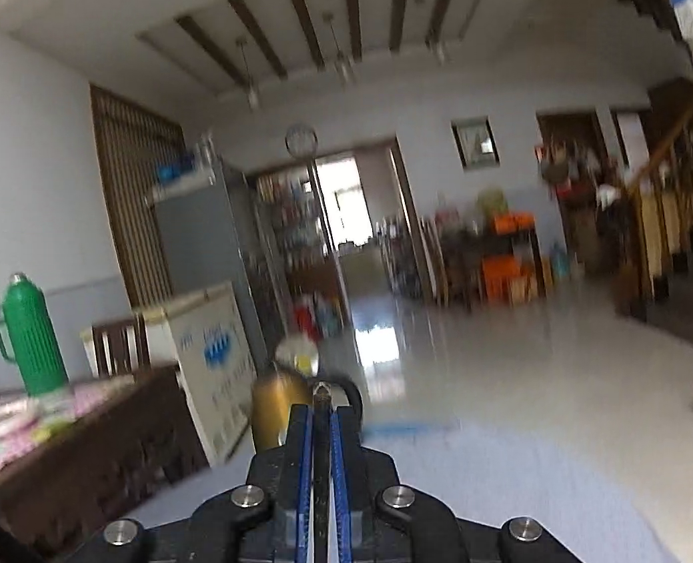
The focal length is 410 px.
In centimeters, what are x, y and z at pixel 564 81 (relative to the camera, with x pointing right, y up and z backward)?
(278.9, 256.0, -420.5)

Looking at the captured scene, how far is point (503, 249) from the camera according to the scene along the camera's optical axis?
4118 mm

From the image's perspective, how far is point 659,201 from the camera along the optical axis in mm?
2379

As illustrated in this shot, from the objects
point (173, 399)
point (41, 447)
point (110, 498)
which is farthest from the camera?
point (173, 399)

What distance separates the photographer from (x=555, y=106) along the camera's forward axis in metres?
4.299

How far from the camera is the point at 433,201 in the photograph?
462.7 cm

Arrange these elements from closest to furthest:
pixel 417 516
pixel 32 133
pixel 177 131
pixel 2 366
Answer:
pixel 417 516 < pixel 2 366 < pixel 32 133 < pixel 177 131

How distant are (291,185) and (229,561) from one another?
4876mm

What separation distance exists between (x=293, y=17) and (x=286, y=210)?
2435mm

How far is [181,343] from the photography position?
5.911 ft

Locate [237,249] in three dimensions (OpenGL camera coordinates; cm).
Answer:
(-81.6, 24.8, -298.9)

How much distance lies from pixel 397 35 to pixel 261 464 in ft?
13.371

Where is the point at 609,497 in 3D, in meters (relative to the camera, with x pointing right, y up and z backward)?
(0.373, -0.288, -0.421)

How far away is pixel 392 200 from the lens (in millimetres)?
4890

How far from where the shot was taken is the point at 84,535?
0.515 metres

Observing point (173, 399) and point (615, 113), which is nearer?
point (173, 399)

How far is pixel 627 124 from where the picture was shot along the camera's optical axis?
13.856 feet

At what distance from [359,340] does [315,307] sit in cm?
80.8

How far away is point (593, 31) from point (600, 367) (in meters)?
4.338

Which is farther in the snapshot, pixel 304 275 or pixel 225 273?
pixel 304 275

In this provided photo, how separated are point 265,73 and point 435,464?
389.8cm

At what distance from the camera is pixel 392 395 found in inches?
96.18

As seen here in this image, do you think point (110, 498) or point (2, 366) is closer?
point (110, 498)
